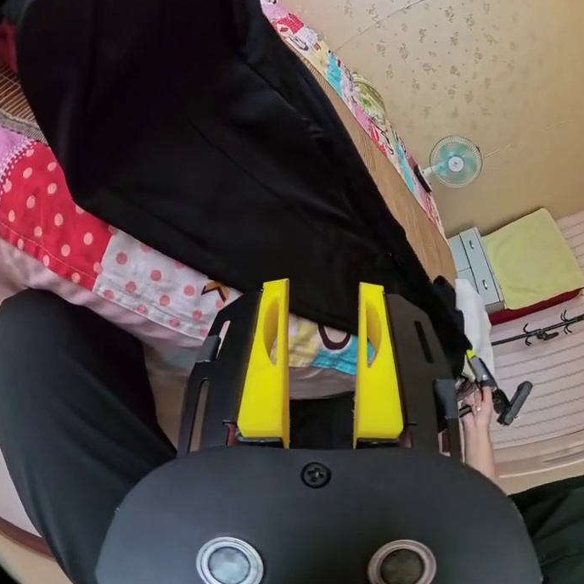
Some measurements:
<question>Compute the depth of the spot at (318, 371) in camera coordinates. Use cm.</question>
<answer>36.4 centimetres</answer>
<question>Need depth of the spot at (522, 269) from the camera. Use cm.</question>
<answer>184.9 centimetres</answer>
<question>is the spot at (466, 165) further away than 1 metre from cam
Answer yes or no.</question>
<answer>yes</answer>
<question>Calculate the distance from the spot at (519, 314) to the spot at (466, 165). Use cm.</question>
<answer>186.5 centimetres</answer>
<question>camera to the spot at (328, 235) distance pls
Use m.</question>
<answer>0.389 metres</answer>
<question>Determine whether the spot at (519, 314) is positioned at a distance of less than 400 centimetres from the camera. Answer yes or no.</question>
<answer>yes</answer>
